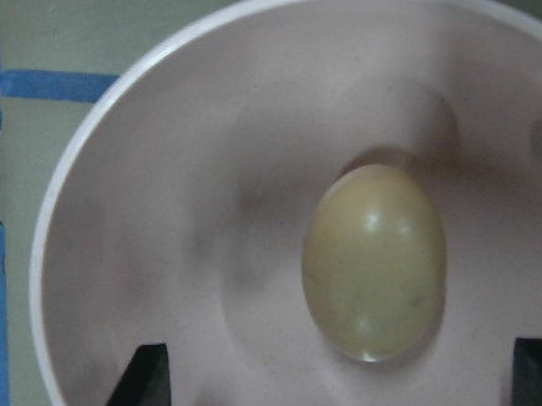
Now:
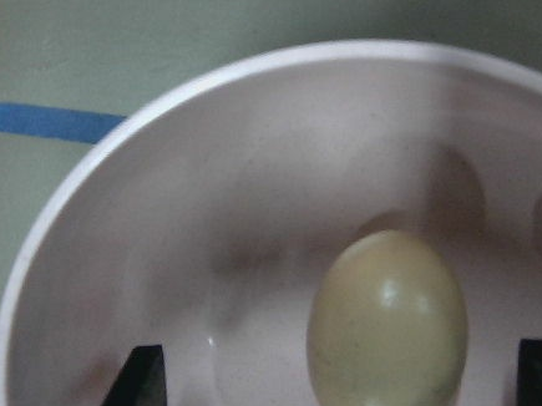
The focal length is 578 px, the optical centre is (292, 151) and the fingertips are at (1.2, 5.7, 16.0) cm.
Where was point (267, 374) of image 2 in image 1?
[274, 307]
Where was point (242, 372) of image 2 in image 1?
[250, 306]
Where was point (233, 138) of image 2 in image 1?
[229, 85]
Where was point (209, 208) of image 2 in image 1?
[211, 155]
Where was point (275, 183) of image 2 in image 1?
[272, 127]
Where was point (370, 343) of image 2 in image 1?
[357, 263]
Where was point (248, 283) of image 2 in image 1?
[252, 223]
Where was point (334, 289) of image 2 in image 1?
[326, 219]
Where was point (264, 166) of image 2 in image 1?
[260, 110]
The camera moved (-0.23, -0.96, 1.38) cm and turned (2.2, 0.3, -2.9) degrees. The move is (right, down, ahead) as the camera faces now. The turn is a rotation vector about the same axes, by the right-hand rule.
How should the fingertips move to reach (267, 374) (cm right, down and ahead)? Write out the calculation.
Same point in image 1: (274, 307)
Lens distortion: small
With the camera's turn undone = (274, 307) rotated by (-2.2, -0.3, 2.9) degrees = (262, 330)
Disparity in y = 330 − 374 = -44 px
Pixels from centre = 330 − 151 = 179 px
Depth = (focal length × move down − pixels from centre × move ahead) / disparity = (578 × (-0.96) − 179 × 1.38) / (-44) = (-554.88 − 247.02) / (-44) = -801.9 / (-44) = 18.2 cm
Right of the camera = (x − centre x) × depth / focal length = (267 − 292) × 18.2 / 578 = -0.8 cm
Down from the camera = (y − centre y) × depth / focal length = (374 − 151) × 18.2 / 578 = 7.0 cm
From the fingertips = (right, down, depth) − fingertips = (-0.8, 7.0, 18.2) − (1.2, 5.7, 16.0) = (-2.0, 1.3, 2.2) cm
Between the fingers? no
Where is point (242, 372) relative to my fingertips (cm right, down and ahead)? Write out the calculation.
Same point in image 1: (250, 306)
Lens distortion: small
With the camera's turn undone = (250, 306) rotated by (-2.2, -0.3, 2.9) degrees = (238, 328)
Disparity in y = 328 − 372 = -44 px
Pixels from centre = 328 − 151 = 177 px
Depth = (focal length × move down − pixels from centre × move ahead) / disparity = (578 × (-0.96) − 177 × 1.38) / (-44) = (-554.88 − 244.26) / (-44) = -799.14 / (-44) = 18.2 cm
Right of the camera = (x − centre x) × depth / focal length = (242 − 292) × 18.2 / 578 = -1.6 cm
Down from the camera = (y − centre y) × depth / focal length = (372 − 151) × 18.2 / 578 = 7.0 cm
From the fingertips = (right, down, depth) − fingertips = (-1.6, 7.0, 18.2) − (1.2, 5.7, 16.0) = (-2.8, 1.3, 2.2) cm
Between the fingers? no
